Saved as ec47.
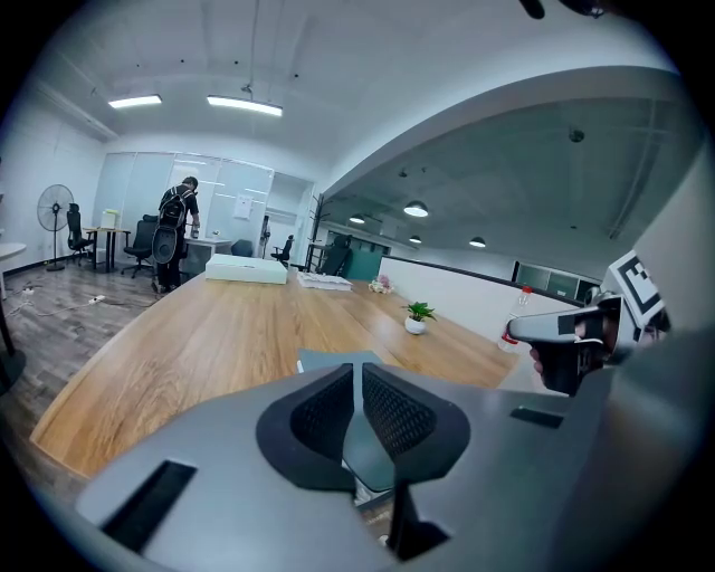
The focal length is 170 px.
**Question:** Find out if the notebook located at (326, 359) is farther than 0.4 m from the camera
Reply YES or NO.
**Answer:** NO

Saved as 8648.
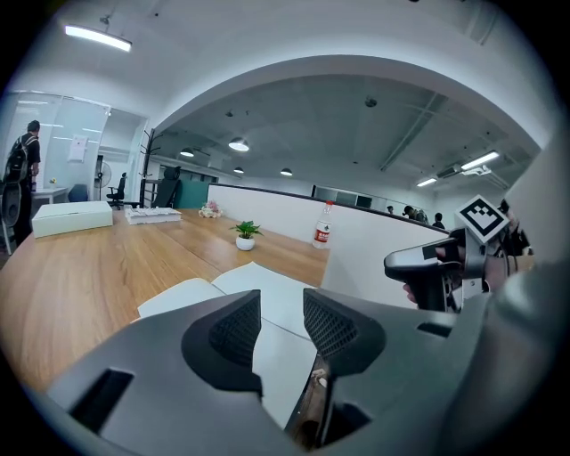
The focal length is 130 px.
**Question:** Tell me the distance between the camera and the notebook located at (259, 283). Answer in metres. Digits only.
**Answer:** 0.26

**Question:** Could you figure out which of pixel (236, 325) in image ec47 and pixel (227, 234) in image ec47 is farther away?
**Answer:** pixel (227, 234) in image ec47

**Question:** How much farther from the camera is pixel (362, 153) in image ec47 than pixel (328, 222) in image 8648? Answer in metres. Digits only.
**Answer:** 1.38

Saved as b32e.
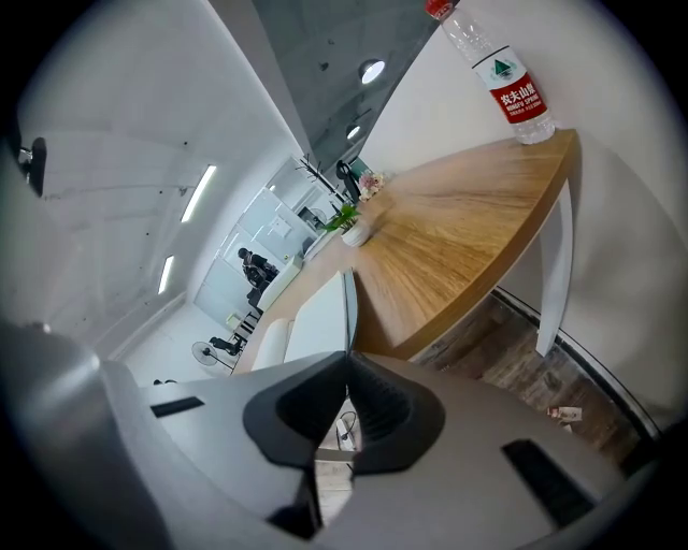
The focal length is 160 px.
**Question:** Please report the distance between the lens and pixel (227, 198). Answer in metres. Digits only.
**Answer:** 3.07

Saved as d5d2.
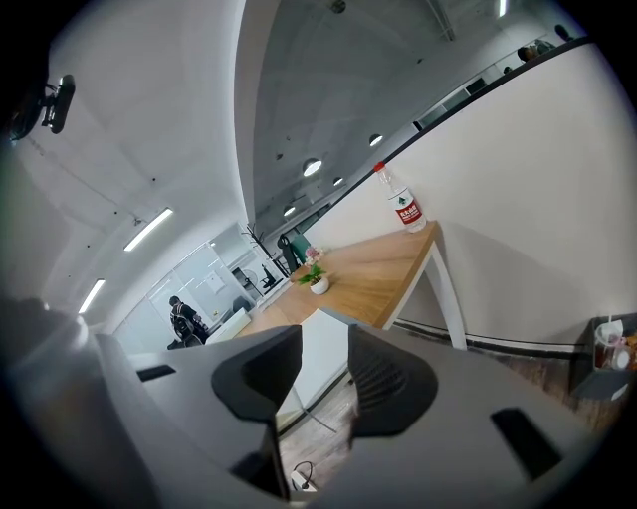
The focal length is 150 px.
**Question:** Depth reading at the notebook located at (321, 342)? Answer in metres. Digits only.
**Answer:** 0.26

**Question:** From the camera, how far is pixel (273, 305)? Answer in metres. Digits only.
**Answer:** 0.73

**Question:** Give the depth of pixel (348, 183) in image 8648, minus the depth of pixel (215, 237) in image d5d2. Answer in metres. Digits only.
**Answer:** 1.71

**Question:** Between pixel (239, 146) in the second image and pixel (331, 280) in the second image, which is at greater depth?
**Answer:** pixel (239, 146) in the second image

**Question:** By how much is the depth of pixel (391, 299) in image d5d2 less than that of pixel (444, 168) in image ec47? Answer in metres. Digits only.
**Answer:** 2.60

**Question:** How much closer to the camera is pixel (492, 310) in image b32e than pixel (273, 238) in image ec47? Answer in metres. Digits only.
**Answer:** 3.66

